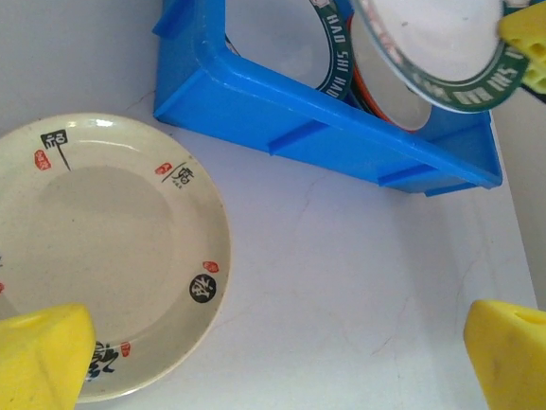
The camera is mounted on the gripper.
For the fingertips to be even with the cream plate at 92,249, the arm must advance 10.0 cm.
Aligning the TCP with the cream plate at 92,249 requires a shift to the left.
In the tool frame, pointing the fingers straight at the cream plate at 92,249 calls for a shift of 10.2 cm left and 5.1 cm down.
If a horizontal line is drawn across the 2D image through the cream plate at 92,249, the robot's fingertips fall below it.
